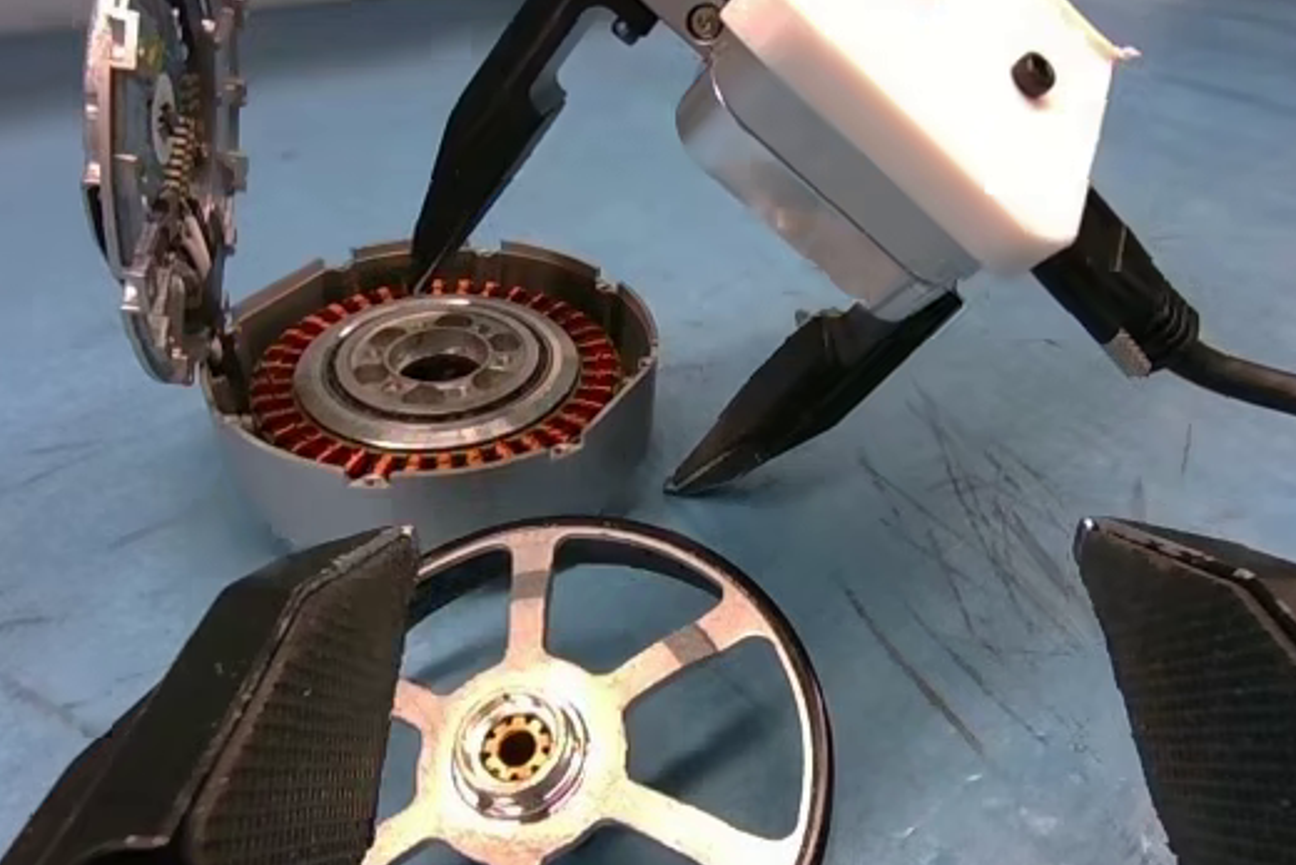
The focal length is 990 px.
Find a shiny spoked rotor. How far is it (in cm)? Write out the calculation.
Position in the image: (524, 746)
Endpoints: (420, 761), (823, 842)
Size in pixels = sqrt((823 - 420)^2 + (842 - 761)^2) = 411 px
Actual size ≈ 5.7 cm
Distance from the camera = focal length * actual size / size in pixels = 990 * 5.7 / 411 = 13.7 cm
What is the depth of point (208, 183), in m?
0.183
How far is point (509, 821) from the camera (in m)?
0.131
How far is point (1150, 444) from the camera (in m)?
0.242
